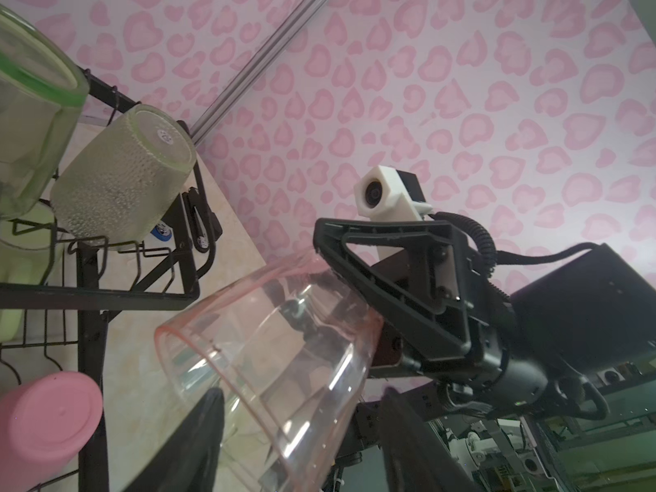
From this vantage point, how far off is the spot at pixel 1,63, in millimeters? About 116 mm.
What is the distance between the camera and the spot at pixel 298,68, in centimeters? About 72.9 cm.
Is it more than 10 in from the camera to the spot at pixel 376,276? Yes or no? No.
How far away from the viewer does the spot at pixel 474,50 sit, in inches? About 25.8 in.
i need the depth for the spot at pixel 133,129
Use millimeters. About 175 mm.
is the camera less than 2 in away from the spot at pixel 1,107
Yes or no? No.
